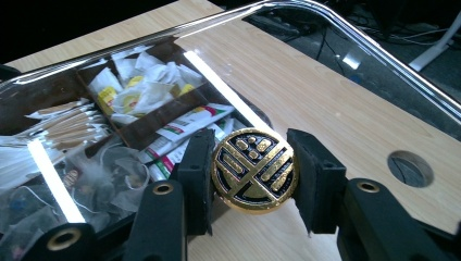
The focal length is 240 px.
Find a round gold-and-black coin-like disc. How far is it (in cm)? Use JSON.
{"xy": [253, 168], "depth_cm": 7.4}
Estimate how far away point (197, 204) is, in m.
0.069
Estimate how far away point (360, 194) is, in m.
0.061
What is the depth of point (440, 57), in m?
1.433
